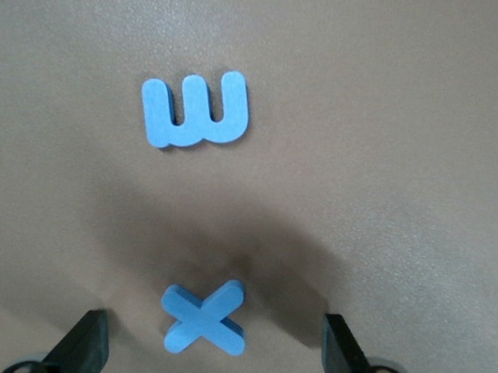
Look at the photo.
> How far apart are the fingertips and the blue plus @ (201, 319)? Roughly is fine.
The gap is 3 cm.
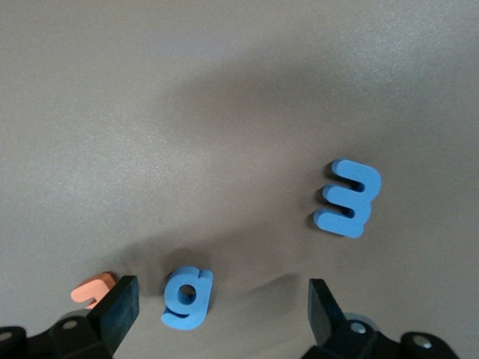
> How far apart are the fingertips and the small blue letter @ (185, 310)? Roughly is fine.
The gap is 2 cm.
